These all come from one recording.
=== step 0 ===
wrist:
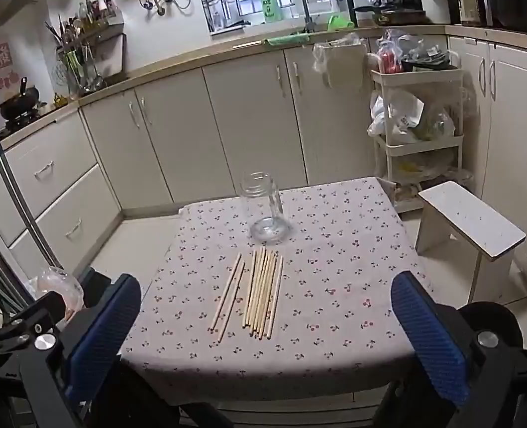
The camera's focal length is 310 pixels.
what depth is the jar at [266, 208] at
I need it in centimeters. 63 centimeters.
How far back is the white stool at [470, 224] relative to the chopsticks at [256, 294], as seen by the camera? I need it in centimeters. 22 centimeters.
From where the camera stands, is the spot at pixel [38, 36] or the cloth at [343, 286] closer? The cloth at [343, 286].
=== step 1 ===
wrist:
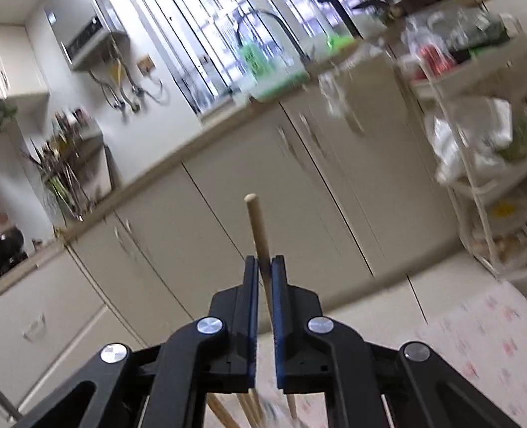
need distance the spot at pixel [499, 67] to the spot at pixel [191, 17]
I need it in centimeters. 148 centimeters.
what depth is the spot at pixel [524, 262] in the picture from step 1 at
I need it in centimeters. 62 centimeters.
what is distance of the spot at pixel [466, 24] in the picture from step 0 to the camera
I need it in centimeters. 85 centimeters.
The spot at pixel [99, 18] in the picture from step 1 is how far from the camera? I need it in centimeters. 115 centimeters.
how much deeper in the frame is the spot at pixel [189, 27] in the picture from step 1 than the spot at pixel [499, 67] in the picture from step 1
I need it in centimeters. 90 centimeters.
